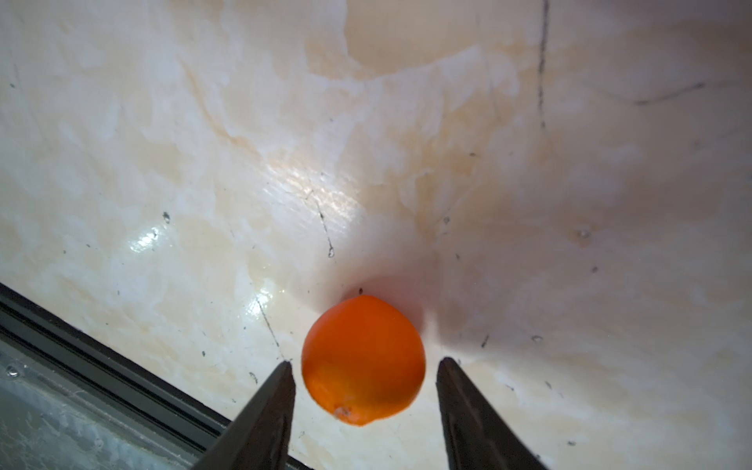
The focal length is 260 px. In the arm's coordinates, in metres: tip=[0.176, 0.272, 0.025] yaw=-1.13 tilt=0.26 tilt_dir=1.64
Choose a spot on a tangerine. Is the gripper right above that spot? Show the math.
Tangerine: at (364, 355)
Where the gripper would land: (368, 377)
Offset right in the image ≈ 0.000 m
Offset up in the image ≈ 0.017 m
Image right, in the arm's axes = (cos(yaw), sin(yaw)) = (cos(-1.13), sin(-1.13)) = (0.427, -0.904)
Image up, in the arm's axes = (-sin(yaw), cos(yaw)) = (0.904, 0.427)
Move = offset right × image right + offset up × image up = 0.000 × (0.427, -0.904) + 0.017 × (0.904, 0.427) = (0.015, 0.007) m
Target = tip + move = (0.176, 0.272) + (0.015, 0.007) = (0.191, 0.279) m
Length of the move = √(0.015² + 0.007²) = 0.017 m
Lined up (within 0.02 m)? 0.017 < 0.02, so yes
